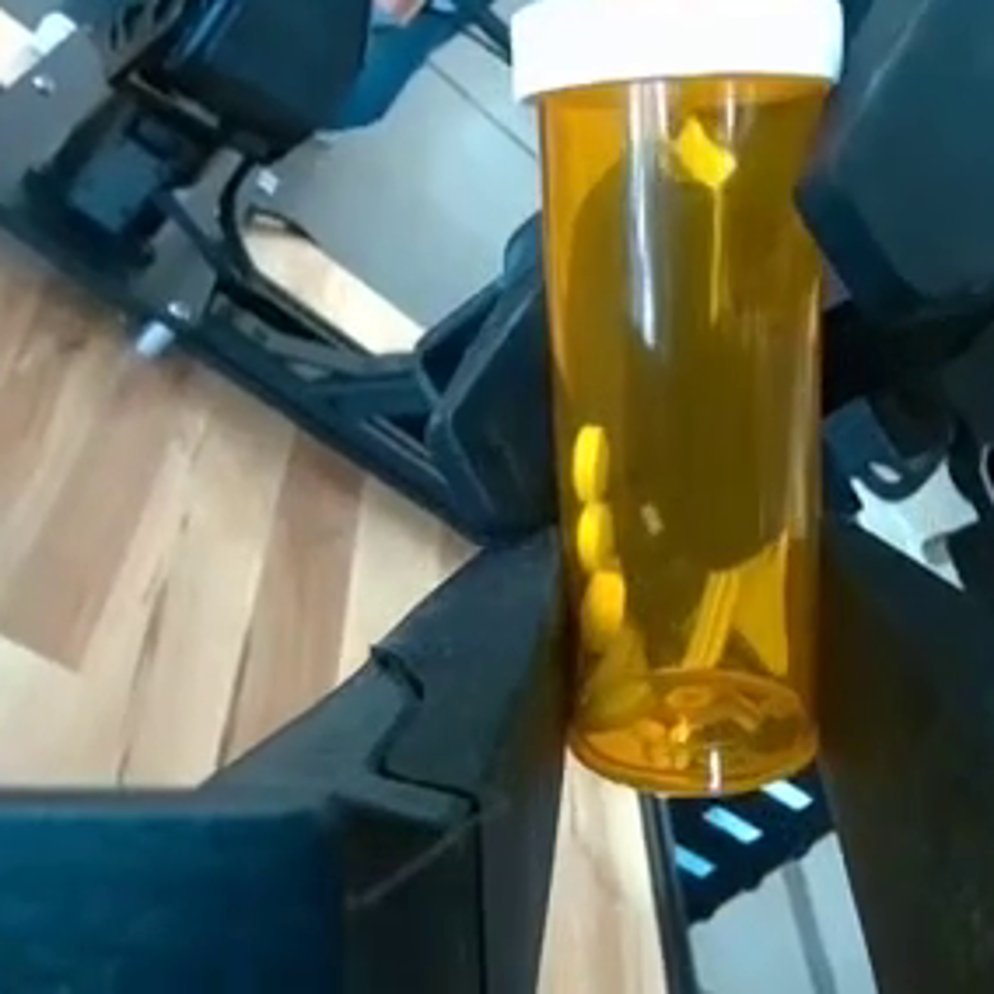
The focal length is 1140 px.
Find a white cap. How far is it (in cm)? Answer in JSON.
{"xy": [680, 40], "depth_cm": 8.7}
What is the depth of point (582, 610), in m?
0.095
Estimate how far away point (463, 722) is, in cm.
6.6
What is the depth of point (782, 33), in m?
0.088
